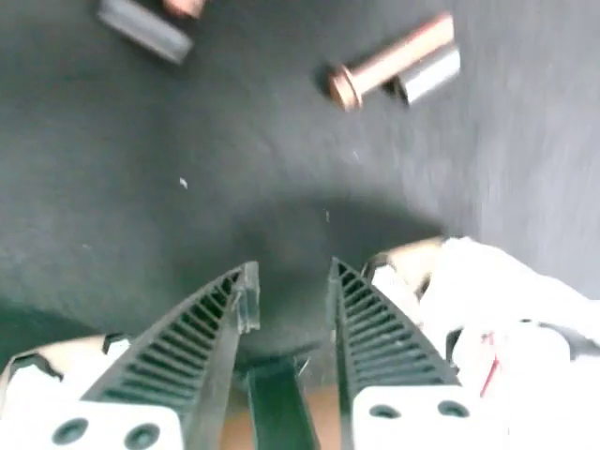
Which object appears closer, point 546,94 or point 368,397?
point 368,397

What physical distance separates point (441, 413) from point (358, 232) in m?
0.184

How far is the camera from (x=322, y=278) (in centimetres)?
26.2

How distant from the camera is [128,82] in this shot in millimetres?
216

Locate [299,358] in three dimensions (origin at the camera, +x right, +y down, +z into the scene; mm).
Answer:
(6, 91, 277)

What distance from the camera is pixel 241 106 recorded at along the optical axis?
0.735 ft

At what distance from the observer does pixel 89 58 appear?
211 mm

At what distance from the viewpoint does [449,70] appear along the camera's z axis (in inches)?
8.96

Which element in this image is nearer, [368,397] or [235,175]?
[368,397]

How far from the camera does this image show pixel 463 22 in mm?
226

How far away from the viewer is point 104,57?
212mm

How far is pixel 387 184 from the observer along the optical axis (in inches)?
9.76

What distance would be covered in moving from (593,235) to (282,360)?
21.6 centimetres

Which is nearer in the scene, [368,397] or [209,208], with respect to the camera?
[368,397]

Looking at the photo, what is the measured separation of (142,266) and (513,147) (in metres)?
0.226

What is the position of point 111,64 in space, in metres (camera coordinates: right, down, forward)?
(-0.089, -0.076, 0.213)

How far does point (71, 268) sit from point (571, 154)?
299mm

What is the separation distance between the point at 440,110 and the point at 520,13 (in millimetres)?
65

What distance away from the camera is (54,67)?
0.687 feet

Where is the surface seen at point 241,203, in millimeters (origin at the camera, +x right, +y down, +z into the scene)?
(-27, -8, 240)
